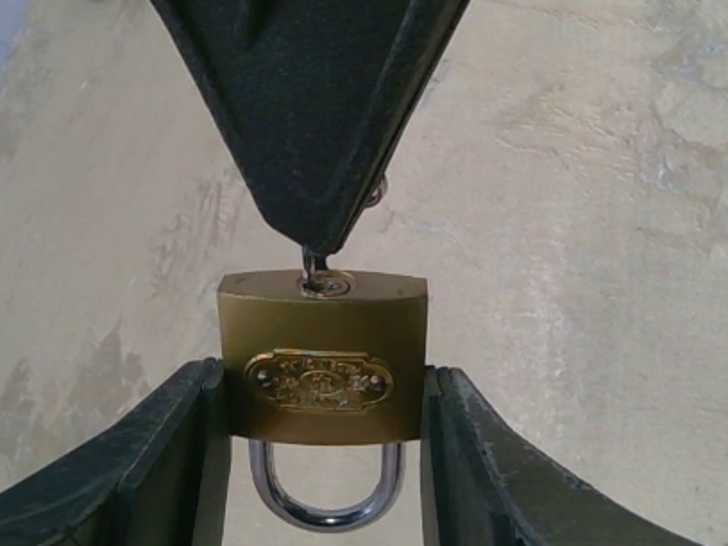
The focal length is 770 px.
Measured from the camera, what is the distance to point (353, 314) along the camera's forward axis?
0.428ft

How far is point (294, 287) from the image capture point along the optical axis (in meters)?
0.136

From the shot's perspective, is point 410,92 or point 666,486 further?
point 666,486

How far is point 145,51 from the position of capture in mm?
550

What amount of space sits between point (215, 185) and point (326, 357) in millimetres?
330

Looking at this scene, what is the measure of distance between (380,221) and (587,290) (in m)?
0.111

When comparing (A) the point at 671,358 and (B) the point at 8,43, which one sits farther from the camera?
(B) the point at 8,43

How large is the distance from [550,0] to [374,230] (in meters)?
0.137

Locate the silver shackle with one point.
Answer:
[322, 500]

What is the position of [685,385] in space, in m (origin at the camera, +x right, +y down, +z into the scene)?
(0.111, 0.039, 0.264)

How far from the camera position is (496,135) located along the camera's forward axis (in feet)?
1.144

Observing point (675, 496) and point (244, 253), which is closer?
point (675, 496)

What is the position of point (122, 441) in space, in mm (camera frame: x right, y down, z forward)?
(-31, 22, 100)

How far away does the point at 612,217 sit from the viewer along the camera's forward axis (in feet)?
0.992

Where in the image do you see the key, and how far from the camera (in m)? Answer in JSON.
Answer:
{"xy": [317, 265], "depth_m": 0.136}

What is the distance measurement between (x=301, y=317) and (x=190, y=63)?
4.5 cm

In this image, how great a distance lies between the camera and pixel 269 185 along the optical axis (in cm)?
12.1

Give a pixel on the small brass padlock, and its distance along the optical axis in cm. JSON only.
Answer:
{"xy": [324, 360], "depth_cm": 13.4}

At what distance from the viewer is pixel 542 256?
31.3cm

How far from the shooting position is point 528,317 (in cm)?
30.6
